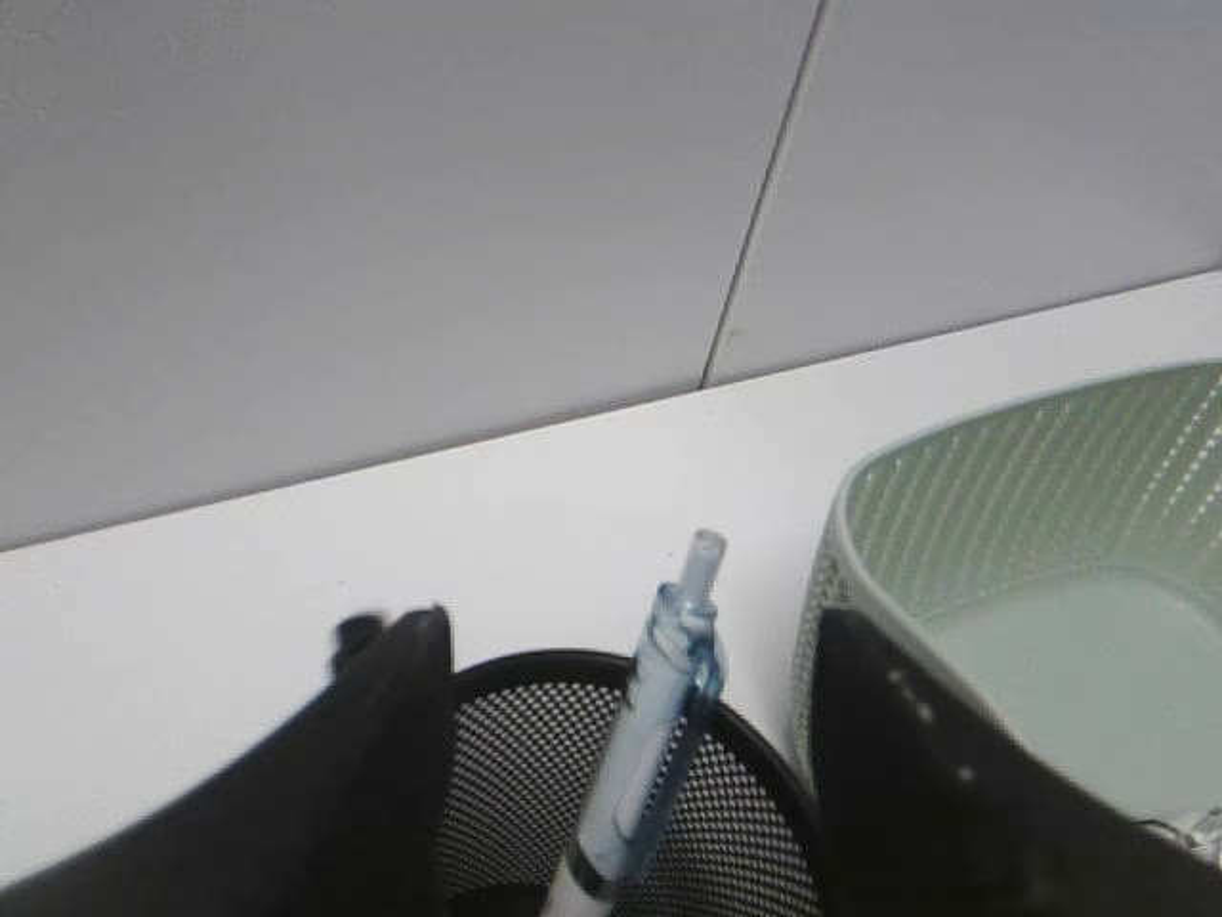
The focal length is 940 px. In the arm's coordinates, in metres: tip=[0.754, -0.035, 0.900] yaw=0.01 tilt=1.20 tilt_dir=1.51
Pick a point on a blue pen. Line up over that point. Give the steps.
Blue pen: at (659, 757)
Spot straight below the gripper: (566, 876)
Gap right in the picture ≈ 0.012 m
Gap up in the picture ≈ 0.014 m
Picture right, in the arm's axes = (cos(yaw), sin(yaw)) = (cos(0.01), sin(0.01)) = (1.000, 0.010)
Picture up, in the arm's axes = (-sin(yaw), cos(yaw)) = (-0.010, 1.000)
Move = gap right * picture right + gap up * picture up = 0.012 * (1.000, 0.010) + 0.014 * (-0.010, 1.000) = (0.012, 0.014) m
New position = tip + move = (0.754, -0.035) + (0.012, 0.014) = (0.766, -0.021) m
Distance to move = sqrt(0.012^2 + 0.014^2) = 0.018 m
Lined up to begin with (within 0.02 m)? 0.018 < 0.02, so yes
